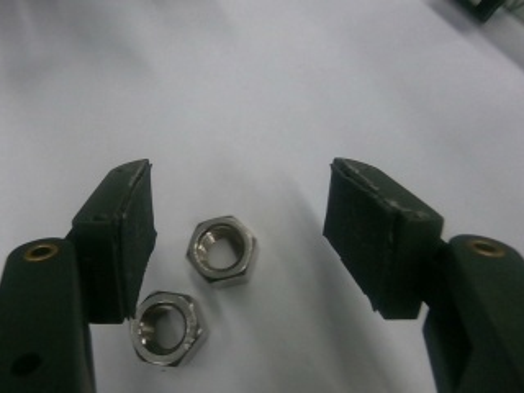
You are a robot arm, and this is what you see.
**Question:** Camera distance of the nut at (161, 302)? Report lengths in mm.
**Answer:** 108mm

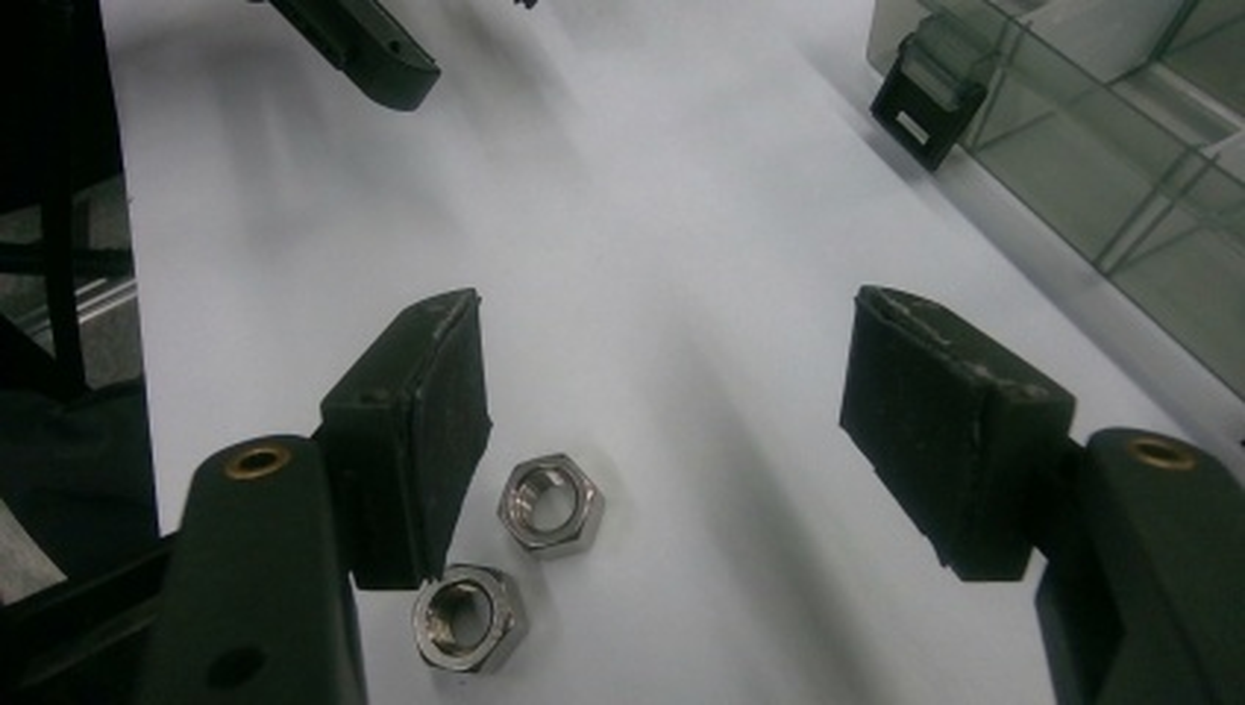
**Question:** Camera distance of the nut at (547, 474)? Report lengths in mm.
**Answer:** 146mm

